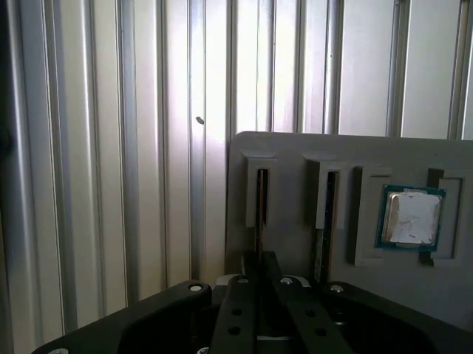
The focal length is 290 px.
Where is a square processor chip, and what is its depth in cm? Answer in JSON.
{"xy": [411, 209], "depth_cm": 16.1}
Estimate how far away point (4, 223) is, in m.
0.172
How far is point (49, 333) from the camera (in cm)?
18.2
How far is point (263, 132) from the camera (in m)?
0.165
